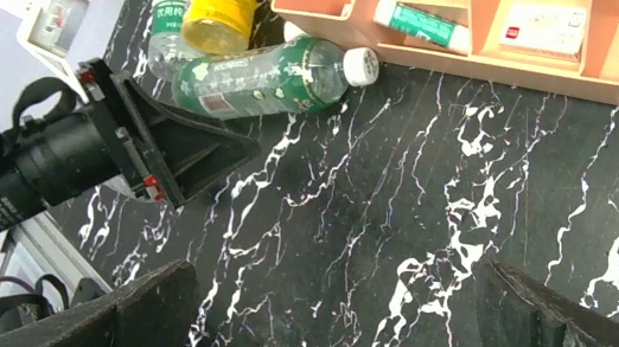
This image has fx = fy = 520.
In a pixel editor, which arrow, left or right, would you hold to drag a marker placed on the white cap @ x=359, y=57 over to the yellow bottle @ x=216, y=29? Answer: left
If this image were projected onto a thin screen and watched from in front of the screen, would the white cap @ x=359, y=57 appear to the right or left of the yellow bottle @ x=216, y=29? Answer: right
